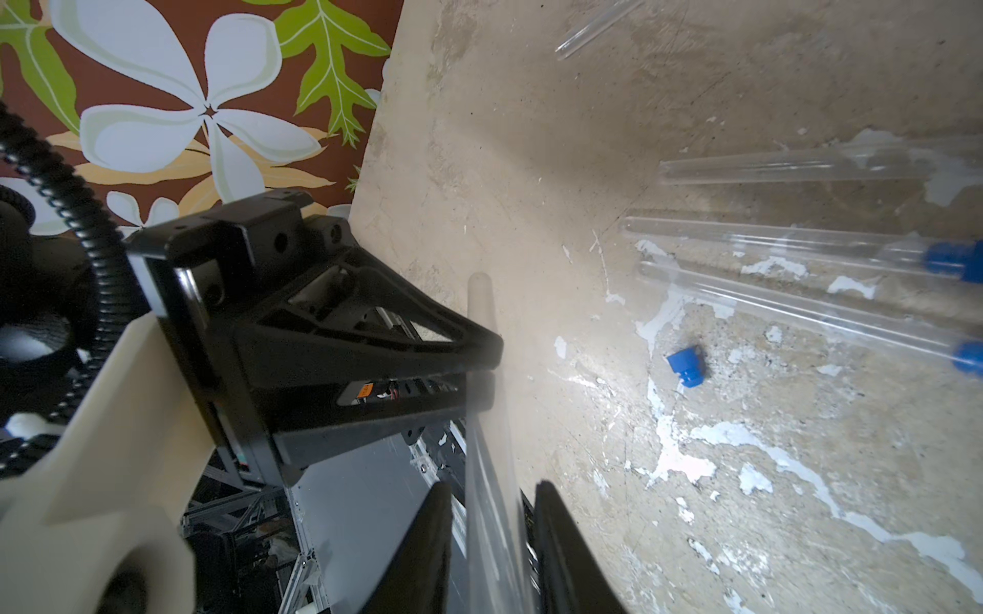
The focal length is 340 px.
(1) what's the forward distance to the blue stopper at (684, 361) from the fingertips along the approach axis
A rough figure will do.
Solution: 0.11 m
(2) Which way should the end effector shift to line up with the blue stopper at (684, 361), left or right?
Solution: right
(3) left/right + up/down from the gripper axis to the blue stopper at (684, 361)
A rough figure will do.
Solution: right by 0.12 m; down by 0.03 m
